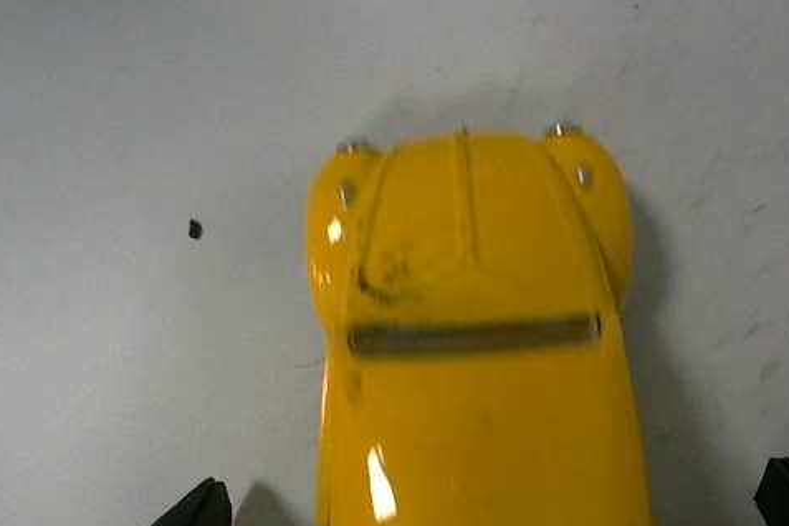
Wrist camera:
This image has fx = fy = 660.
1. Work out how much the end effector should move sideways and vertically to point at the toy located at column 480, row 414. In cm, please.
Right 0.0 cm, up 2.0 cm
